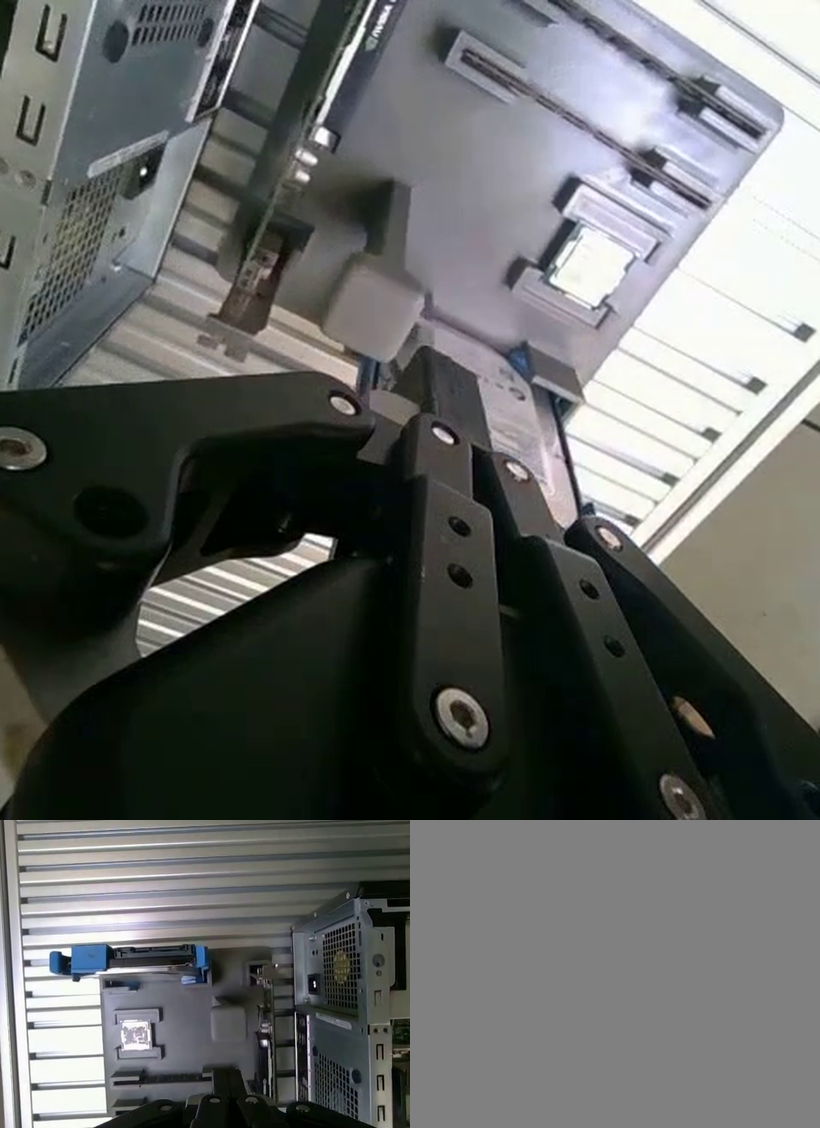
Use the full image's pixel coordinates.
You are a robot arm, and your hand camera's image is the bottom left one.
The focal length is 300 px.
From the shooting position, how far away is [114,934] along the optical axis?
37.7cm

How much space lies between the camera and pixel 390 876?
381mm

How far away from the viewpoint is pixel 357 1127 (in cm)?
9.0

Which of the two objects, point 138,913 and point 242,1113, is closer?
point 242,1113

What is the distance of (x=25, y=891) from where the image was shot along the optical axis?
1.241ft

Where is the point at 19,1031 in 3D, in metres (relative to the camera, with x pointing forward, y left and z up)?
(0.372, 0.234, -0.073)

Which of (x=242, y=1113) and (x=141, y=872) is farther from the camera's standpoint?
(x=141, y=872)

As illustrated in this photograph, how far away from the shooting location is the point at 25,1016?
1.224 feet

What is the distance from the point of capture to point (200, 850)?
381 mm

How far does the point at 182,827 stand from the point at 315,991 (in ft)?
0.852

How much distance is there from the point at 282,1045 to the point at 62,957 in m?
0.276

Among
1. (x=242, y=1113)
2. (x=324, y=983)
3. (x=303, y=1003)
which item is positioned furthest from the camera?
(x=303, y=1003)

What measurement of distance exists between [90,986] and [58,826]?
8.11 inches

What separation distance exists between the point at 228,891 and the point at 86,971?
223mm

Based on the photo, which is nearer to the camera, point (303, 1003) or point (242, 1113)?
point (242, 1113)

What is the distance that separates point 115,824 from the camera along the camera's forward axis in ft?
1.251

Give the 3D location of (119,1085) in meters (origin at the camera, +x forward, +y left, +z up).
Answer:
(0.344, 0.100, -0.131)

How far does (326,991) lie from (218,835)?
233 mm

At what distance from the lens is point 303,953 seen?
1.206 ft

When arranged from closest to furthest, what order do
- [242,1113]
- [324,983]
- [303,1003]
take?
[242,1113] → [324,983] → [303,1003]

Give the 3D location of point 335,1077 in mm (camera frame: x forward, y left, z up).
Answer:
(258, -115, -91)

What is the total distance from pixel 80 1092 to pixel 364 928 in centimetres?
36.5

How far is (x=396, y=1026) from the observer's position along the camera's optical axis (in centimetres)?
36.4
